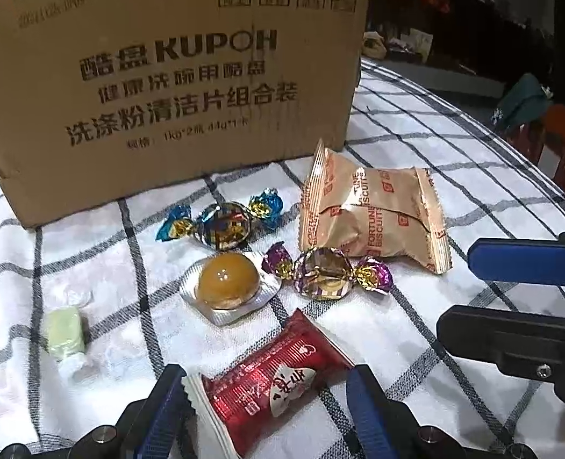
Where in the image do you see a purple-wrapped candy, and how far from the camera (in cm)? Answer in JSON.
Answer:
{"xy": [326, 273], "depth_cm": 14.3}

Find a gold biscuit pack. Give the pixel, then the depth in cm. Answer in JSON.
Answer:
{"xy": [373, 210], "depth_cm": 15.3}

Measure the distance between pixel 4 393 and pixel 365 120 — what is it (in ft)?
1.125

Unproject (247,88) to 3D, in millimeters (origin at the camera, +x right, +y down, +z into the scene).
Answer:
(-19, -82, 179)

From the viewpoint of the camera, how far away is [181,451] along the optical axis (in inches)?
3.69

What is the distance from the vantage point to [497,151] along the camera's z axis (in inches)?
11.94

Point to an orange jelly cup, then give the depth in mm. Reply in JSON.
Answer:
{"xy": [227, 285], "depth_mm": 138}

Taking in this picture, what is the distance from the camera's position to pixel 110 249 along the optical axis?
0.536 feet

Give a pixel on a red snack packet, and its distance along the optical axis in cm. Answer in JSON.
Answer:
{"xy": [271, 388], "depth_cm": 9.9}

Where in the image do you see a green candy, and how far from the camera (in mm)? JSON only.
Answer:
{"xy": [67, 332], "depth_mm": 116}

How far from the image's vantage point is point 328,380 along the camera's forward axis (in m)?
0.119

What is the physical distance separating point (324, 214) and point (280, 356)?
7.4cm

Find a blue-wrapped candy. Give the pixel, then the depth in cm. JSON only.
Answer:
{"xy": [222, 225], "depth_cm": 15.9}

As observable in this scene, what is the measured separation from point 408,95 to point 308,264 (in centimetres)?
34.3

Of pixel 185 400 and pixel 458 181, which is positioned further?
pixel 458 181

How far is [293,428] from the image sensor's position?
0.342ft

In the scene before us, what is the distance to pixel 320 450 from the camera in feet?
0.324

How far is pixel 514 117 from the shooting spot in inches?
17.63

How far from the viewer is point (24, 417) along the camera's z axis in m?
0.091

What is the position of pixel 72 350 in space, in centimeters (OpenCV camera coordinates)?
(-8.9, 4.8, 11.2)

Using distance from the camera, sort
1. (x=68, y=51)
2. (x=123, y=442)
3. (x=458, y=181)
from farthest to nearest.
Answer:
(x=458, y=181)
(x=68, y=51)
(x=123, y=442)

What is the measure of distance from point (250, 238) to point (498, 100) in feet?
12.367

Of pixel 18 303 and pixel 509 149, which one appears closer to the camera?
pixel 18 303
